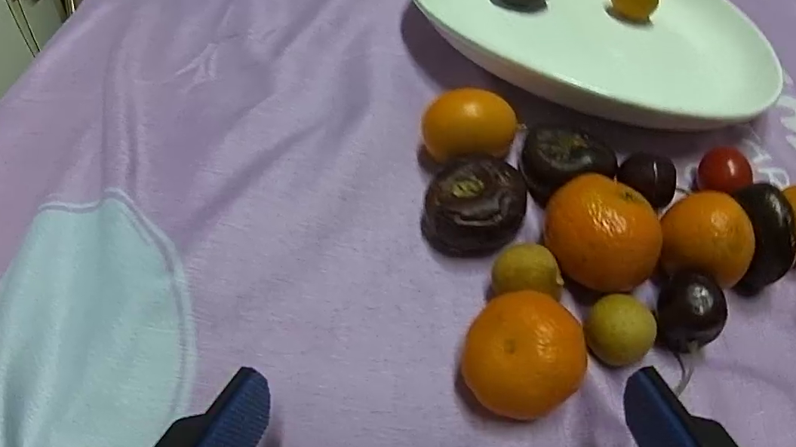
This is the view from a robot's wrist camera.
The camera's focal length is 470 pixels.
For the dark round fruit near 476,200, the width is 3.8 cm.
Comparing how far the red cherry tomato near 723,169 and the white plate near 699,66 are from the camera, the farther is the white plate.
